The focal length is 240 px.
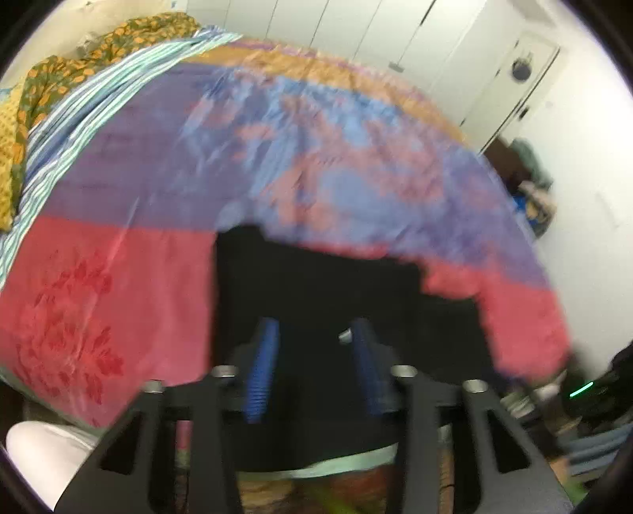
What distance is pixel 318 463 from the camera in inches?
6.47

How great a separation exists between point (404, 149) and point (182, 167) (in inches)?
19.69

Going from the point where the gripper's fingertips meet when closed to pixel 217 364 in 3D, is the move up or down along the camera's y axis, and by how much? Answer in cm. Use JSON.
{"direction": "down", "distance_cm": 5.6}

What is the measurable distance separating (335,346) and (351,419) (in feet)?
0.247

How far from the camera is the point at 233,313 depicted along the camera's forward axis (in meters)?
0.219

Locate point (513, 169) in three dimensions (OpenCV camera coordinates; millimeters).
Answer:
(1561, -723, 1343)

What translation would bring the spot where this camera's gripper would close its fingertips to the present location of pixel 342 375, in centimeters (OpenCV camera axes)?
(2.7, 7.4, 8.7)

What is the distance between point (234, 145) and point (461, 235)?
1.500 feet

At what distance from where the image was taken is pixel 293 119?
1.503 ft

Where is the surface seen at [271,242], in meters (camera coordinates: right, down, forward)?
(-0.048, -0.022, 0.275)

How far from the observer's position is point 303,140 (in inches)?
16.71

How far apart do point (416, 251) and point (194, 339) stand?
32.9 centimetres

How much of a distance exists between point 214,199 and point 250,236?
0.088 m

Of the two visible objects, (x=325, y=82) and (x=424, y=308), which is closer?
(x=424, y=308)

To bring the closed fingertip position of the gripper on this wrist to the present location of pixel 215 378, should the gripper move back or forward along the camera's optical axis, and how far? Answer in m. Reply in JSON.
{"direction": "back", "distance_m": 0.060}

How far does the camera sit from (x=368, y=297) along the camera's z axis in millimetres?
277

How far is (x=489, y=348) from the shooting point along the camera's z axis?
0.293 m

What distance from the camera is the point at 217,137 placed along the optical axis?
0.361 m

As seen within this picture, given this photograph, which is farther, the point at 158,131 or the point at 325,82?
the point at 325,82

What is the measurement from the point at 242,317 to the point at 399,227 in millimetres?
280

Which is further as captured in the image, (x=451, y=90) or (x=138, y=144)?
(x=451, y=90)

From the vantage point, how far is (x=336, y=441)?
0.585ft

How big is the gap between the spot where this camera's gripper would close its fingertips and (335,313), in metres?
0.126

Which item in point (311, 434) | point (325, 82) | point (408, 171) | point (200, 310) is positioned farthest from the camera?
point (325, 82)

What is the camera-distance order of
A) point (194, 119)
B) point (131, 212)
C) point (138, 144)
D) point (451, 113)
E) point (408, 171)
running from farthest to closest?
point (451, 113) → point (408, 171) → point (194, 119) → point (138, 144) → point (131, 212)

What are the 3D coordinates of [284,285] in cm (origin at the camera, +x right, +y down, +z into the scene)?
(-3.1, 2.4, 25.2)

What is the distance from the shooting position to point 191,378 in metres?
0.179
